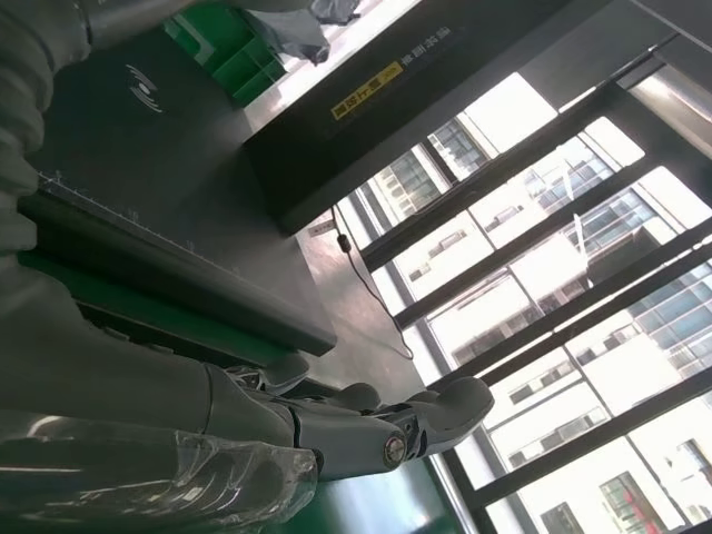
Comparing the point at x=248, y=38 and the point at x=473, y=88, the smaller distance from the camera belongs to the point at x=473, y=88.
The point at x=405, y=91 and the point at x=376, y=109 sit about 1.5 in from each other.
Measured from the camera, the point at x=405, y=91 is 20.7 in away.
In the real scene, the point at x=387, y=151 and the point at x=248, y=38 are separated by 13.5 in, point to point.
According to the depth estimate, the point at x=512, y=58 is 19.3 in from the camera.
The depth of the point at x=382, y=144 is 20.5 in.
